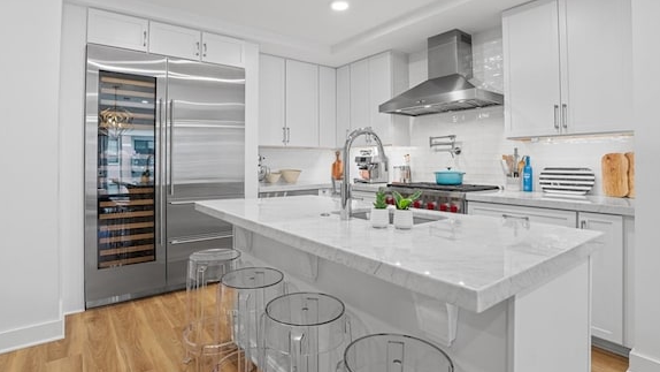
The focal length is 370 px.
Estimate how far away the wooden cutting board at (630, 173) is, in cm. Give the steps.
Edges: (629, 152), (633, 198)
Physical size ≈ 33.2 cm
Apparent size = sqrt((633 - 629)^2 + (198 - 152)^2) = 46 px
Depth = focal length * physical size / apparent size = 370 * 33.2 / 46 = 267.0 cm
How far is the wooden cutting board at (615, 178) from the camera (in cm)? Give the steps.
Edges: (616, 152), (616, 197)
Physical size ≈ 33.2 cm
Apparent size = 197 - 152 = 45 px
Depth = focal length * physical size / apparent size = 370 * 33.2 / 45 = 273.0 cm
